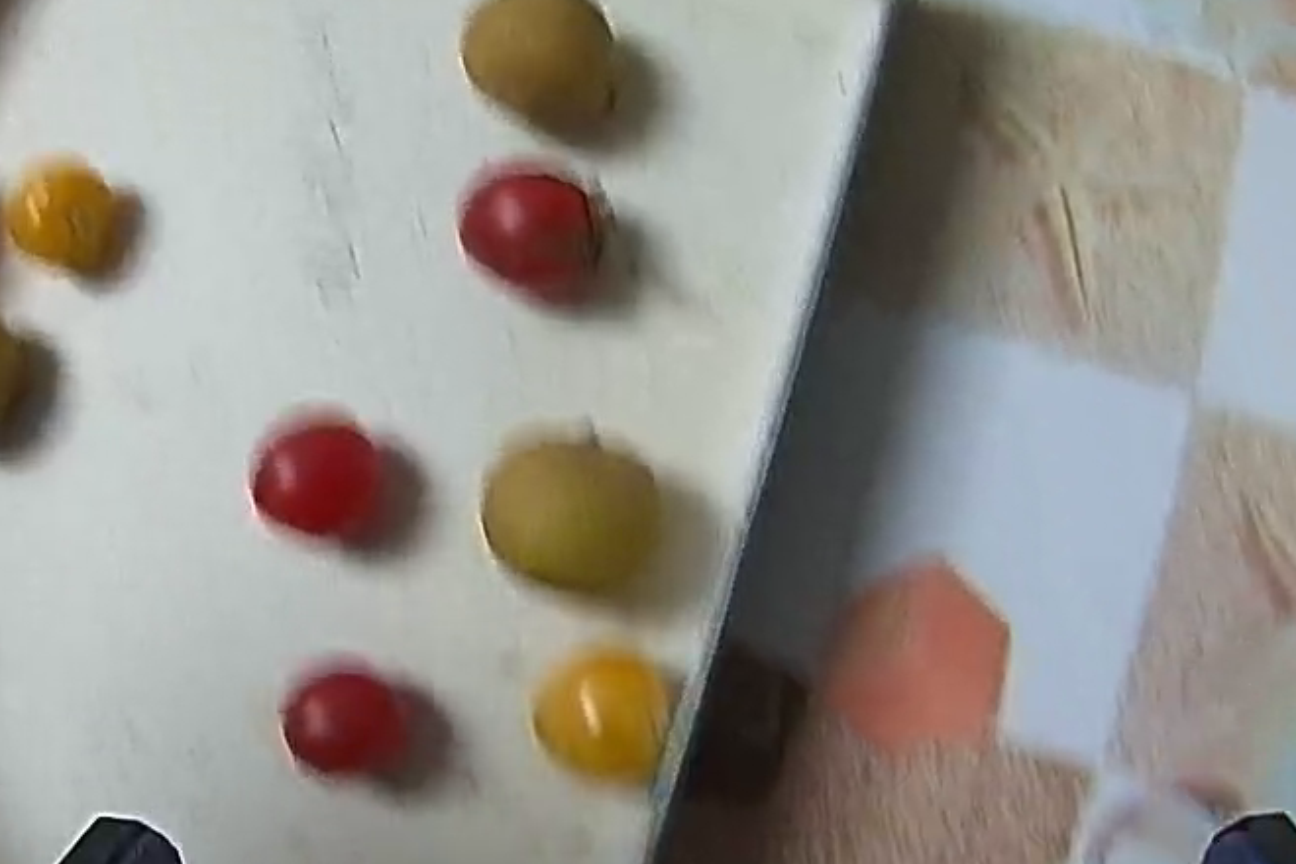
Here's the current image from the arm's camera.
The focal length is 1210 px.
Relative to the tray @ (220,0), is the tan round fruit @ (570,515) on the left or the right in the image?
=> right
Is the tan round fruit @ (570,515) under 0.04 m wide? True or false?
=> true
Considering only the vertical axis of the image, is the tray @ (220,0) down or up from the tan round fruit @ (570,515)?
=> up
